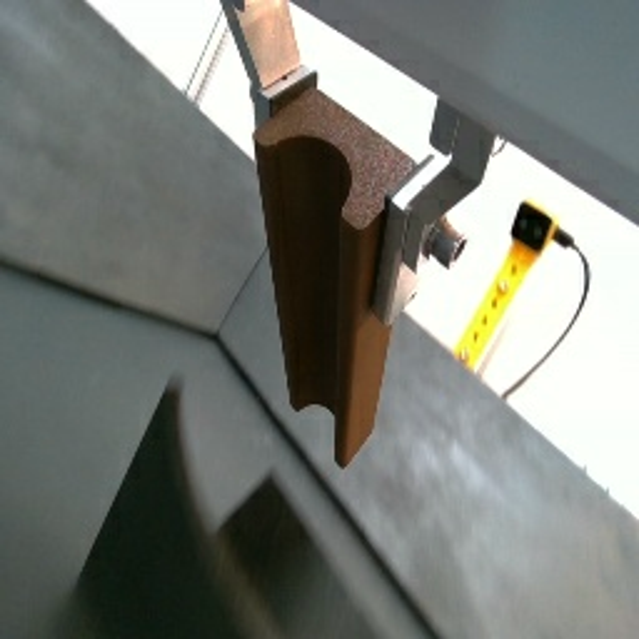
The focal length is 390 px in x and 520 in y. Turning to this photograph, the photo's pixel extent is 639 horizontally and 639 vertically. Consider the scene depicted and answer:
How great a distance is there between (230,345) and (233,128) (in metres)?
0.55

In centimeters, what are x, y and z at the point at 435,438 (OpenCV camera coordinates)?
(12.2, 8.6, 38.5)

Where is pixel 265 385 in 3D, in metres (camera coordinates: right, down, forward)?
(-0.049, 0.050, 0.415)

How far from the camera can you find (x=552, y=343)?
48.6 centimetres

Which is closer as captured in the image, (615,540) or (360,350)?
(360,350)

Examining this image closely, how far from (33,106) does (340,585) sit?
0.35m

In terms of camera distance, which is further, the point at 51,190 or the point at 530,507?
the point at 530,507

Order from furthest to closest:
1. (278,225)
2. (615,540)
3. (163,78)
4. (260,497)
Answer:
(163,78) → (615,540) → (260,497) → (278,225)

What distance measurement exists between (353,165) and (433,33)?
45 millimetres

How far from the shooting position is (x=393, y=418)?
39.7 cm

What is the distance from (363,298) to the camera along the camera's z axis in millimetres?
130

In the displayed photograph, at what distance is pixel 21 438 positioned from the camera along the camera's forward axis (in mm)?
192

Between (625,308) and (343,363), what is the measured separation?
0.46 meters

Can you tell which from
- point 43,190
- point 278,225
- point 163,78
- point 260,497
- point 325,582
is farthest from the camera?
point 163,78

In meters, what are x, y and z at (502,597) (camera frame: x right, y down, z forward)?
(0.150, 0.163, 0.305)

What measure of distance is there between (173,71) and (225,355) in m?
0.71

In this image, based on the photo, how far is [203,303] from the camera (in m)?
0.44

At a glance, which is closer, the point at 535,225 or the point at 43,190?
the point at 43,190

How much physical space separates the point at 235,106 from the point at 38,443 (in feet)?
2.63

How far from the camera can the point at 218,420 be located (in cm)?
33.4

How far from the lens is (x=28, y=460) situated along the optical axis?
0.608 ft

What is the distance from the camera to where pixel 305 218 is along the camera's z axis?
14.9 cm

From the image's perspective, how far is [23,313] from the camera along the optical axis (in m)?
0.27
